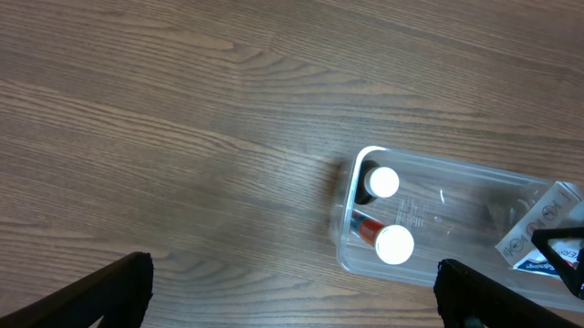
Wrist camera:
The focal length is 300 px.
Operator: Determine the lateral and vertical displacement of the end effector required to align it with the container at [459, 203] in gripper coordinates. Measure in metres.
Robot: right by 0.234 m, down by 0.160 m
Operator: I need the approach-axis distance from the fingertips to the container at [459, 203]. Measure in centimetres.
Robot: 27.9 cm
